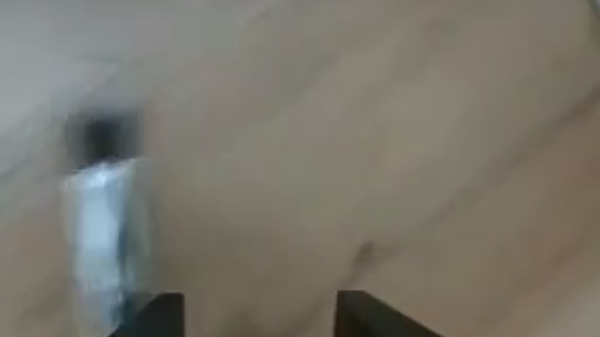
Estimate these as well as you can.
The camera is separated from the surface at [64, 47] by 11.1 cm.
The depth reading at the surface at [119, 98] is 11.3 cm.
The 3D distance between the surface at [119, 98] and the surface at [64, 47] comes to 1.2 cm.
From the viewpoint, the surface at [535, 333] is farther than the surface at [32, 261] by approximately 2.5 cm.
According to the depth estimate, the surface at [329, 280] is 12.1 cm from the camera.
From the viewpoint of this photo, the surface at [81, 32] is 11.2 cm away.
